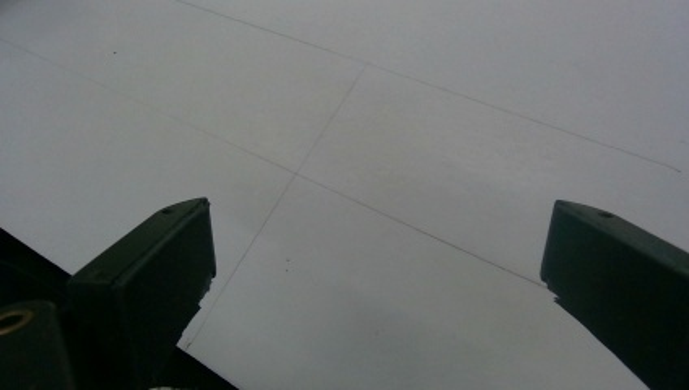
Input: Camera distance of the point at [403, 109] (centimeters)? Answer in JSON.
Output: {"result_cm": 22.1}
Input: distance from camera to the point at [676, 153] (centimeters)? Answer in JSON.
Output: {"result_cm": 19.5}
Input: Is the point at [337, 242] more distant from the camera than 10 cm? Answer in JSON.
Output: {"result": true}
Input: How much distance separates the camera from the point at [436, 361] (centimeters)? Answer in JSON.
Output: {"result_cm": 16.3}
